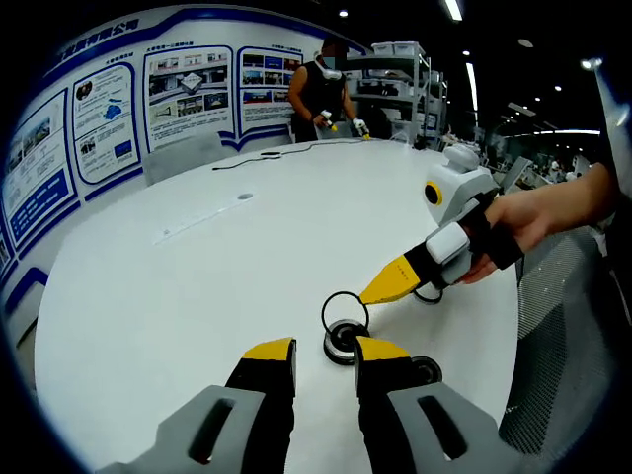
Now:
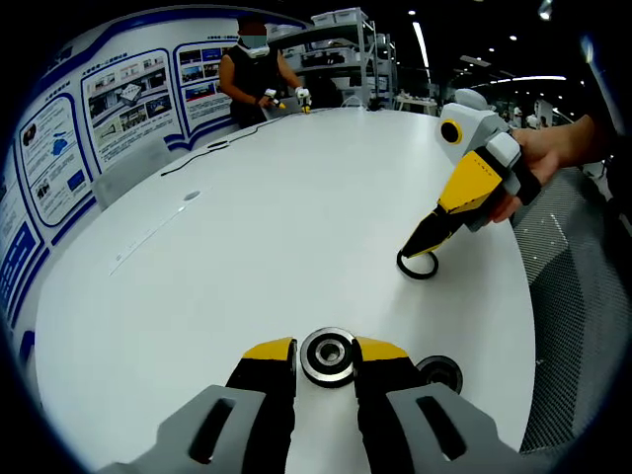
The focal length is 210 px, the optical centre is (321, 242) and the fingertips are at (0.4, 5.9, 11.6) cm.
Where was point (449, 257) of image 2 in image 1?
[454, 291]
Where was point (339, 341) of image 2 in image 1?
[356, 329]
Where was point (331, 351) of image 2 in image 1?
[350, 336]
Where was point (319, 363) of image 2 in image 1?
[339, 343]
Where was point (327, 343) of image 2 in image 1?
[347, 329]
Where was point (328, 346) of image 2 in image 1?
[347, 331]
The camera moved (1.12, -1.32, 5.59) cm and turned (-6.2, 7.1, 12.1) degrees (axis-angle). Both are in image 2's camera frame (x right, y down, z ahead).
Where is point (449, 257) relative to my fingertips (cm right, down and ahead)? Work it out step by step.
Match in image 1: (454, 291)
Lens distortion: too large to triangulate
Estimated depth: about 20.3 cm
Right of the camera: about 14.3 cm
Down from the camera: about 1.7 cm
Offset = (right, down, depth) - fingertips = (14.3, 1.7, 20.3) - (0.4, 5.9, 11.6) = (13.9, -4.2, 8.7) cm
Would the fingertips close on that exact spot? no
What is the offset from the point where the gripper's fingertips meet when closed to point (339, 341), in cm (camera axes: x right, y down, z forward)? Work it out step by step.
Match in image 1: (356, 329)
Lens distortion: small
Without the rotation = (356, 329) rotated by (6.2, -7.1, -12.1) degrees = (343, 296)
Parallax in y = 296 - 341 = -45 px
Pixels from centre = 296 - 242 = 54 px
Depth = (focal length * move down - pixels from centre * move ahead) / parallax = (210 * (-1.32) - 54 * 5.59) / (-45) = (-277.2 - 301.86) / (-45) = -579.06 / (-45) = 12.9 cm
Right of the camera: about 1.2 cm
Down from the camera: about 6.6 cm
Offset = (right, down, depth) - fingertips = (1.2, 6.6, 12.9) - (0.4, 5.9, 11.6) = (0.8, 0.7, 1.3) cm
Would the fingertips close on that exact spot? maybe
